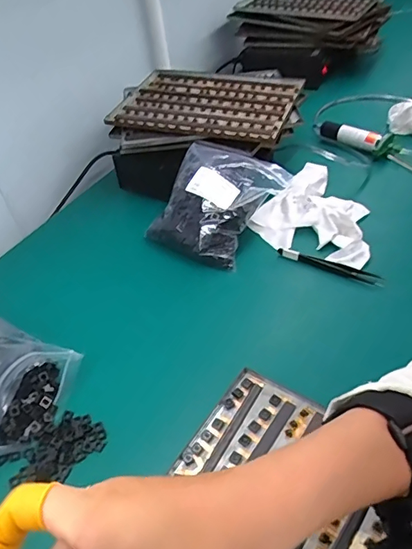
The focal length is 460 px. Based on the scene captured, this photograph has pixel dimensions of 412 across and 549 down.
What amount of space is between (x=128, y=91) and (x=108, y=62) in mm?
119

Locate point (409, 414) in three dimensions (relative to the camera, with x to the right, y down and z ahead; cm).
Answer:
(10.7, 7.4, 24.3)

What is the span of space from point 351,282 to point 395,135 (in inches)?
12.93

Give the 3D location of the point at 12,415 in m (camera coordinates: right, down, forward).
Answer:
(-0.179, 0.131, 0.429)

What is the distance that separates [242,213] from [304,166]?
0.188 m

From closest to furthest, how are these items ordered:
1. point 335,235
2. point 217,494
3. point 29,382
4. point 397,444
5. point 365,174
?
point 217,494 → point 397,444 → point 29,382 → point 335,235 → point 365,174

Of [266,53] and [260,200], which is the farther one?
[266,53]

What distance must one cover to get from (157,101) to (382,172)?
34.6cm

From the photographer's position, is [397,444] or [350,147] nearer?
[397,444]

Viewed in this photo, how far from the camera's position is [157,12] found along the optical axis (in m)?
0.801

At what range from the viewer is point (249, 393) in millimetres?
429

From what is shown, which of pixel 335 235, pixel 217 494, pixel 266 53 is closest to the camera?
pixel 217 494

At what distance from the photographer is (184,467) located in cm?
38.8

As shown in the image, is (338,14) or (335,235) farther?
(338,14)

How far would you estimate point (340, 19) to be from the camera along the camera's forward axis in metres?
0.848

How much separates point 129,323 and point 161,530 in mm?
418

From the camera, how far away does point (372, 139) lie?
0.690 metres

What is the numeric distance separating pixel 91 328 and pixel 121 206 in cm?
18.5

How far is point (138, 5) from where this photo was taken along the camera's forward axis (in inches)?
31.24

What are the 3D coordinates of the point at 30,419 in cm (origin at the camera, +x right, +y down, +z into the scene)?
(-16.3, 13.5, 43.0)

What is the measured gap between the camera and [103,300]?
0.606m

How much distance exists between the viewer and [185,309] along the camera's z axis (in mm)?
578

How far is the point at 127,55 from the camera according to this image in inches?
32.74
